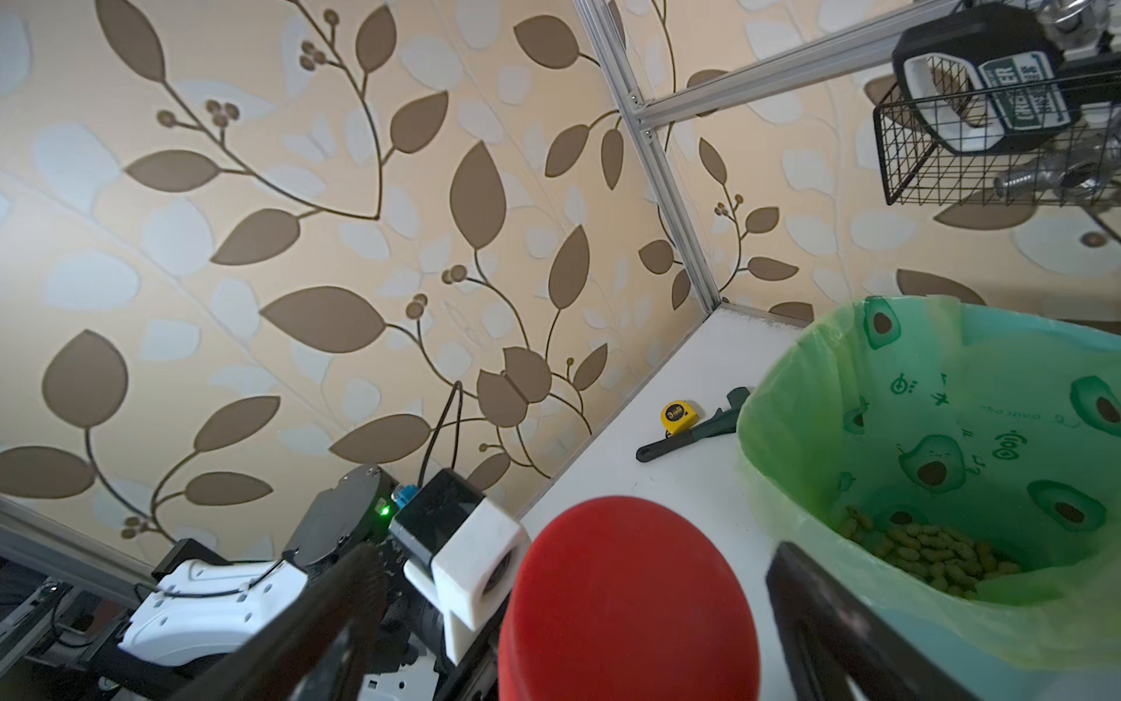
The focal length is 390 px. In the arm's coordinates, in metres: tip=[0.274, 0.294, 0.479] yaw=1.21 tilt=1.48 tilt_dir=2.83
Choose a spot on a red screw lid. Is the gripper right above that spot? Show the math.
Red screw lid: at (630, 601)
Where the gripper would land: (603, 598)
Gap right in the picture: about 0.006 m
Gap up in the picture: about 0.000 m
Picture right, in the arm's axes = (cos(yaw), sin(yaw)) = (cos(1.21), sin(1.21)) = (0.353, 0.936)
Picture up, in the arm's axes = (-sin(yaw), cos(yaw)) = (-0.936, 0.353)
Move = gap right * picture right + gap up * picture up = 0.006 * (0.353, 0.936) + 0.000 * (-0.936, 0.353) = (0.002, 0.006) m
Target = tip + move = (0.274, 0.294) + (0.002, 0.006) = (0.276, 0.300) m
Length of the move = sqrt(0.002^2 + 0.006^2) = 0.006 m
Lined up (within 0.02 m)? 0.006 < 0.02, so yes
